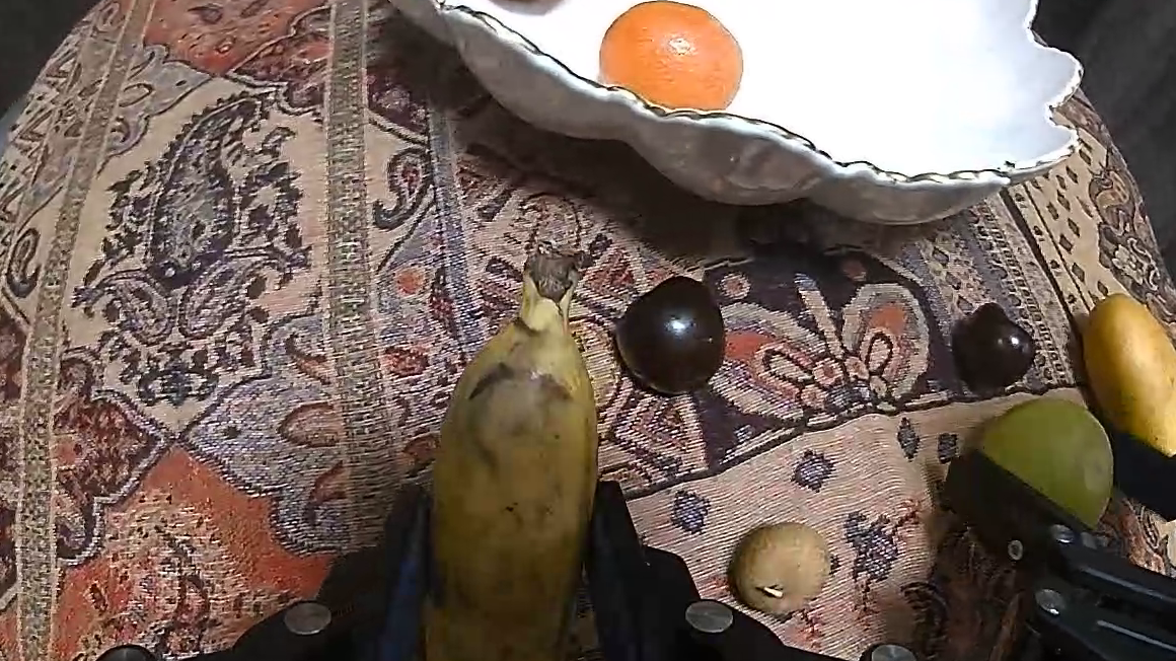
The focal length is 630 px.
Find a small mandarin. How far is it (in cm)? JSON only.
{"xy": [673, 54], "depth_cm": 16.3}
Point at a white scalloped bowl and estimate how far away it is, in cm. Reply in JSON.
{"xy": [898, 91], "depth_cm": 20.8}
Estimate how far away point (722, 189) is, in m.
0.14
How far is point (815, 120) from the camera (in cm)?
20.1
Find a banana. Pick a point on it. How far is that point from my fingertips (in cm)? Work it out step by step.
Where the fingertips would meet: at (503, 505), depth ~ 13.1 cm
Banana: at (515, 461), depth ~ 10.0 cm
Forward = object depth - fingertip depth = 10.0 - 13.1 = -3.1 cm
Right of the fingertips ~ 0.2 cm
Down from the fingertips ~ -1.6 cm
Total distance = sqrt(forward**2 + right**2 + down**2) = sqrt((-3.1)**2 + 0.2**2 + (-1.6)**2) = 3.5 cm
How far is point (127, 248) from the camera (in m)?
0.17
